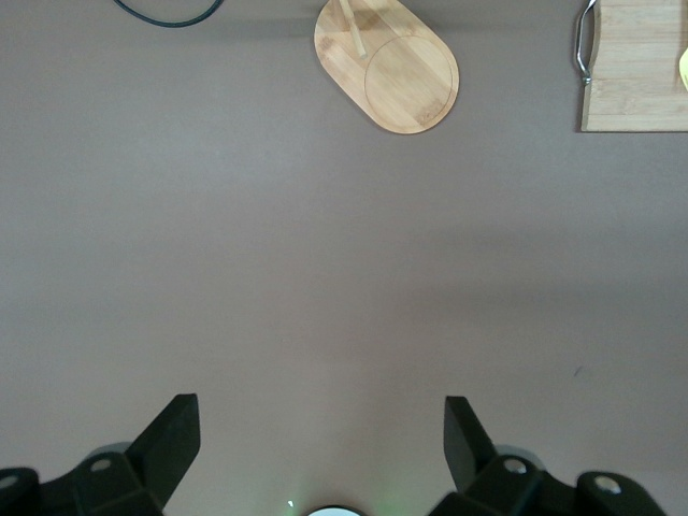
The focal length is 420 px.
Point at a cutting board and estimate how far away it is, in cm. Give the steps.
Location: (404, 85)
Edges: (349, 96), (422, 22)
Span in the image = sqrt((422 - 349)^2 + (96 - 22)^2) = 104 px
Actual span: about 13.6 cm
Distance = focal length * actual span / span in the image = 420 * 13.6 / 104 = 54.9 cm
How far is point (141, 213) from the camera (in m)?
0.627
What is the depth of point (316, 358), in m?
0.657
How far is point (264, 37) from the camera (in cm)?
57.4
